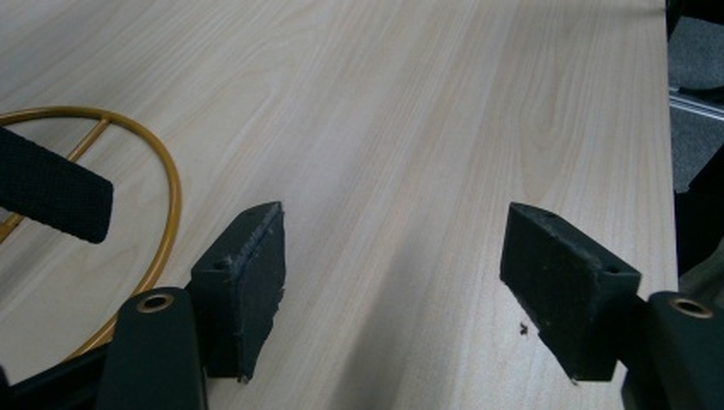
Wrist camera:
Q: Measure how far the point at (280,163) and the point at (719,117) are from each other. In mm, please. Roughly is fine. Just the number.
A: 1515
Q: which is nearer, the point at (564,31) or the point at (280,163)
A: point at (280,163)
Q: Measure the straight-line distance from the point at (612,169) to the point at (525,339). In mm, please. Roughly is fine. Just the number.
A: 111
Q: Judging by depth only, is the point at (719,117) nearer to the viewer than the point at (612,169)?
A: Nope
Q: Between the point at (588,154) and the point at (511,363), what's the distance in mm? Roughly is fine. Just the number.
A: 126
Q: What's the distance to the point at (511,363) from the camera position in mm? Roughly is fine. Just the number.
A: 147
